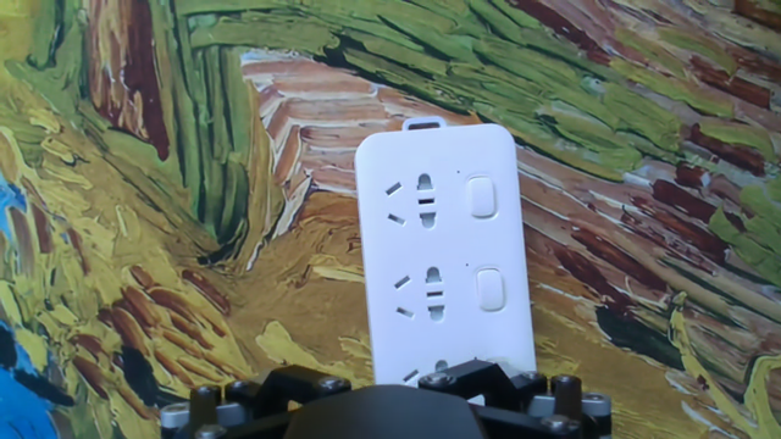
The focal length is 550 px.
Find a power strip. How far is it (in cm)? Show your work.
Location: (435, 168)
Endpoints: (364, 256), (522, 241)
Apparent size = sqrt((522 - 364)^2 + (256 - 241)^2) = 159 px
Real size: about 7.1 cm
Depth = focal length * real size / apparent size = 550 * 7.1 / 159 = 24.6 cm
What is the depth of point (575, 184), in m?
0.278
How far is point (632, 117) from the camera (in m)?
0.280
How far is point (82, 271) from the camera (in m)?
0.259
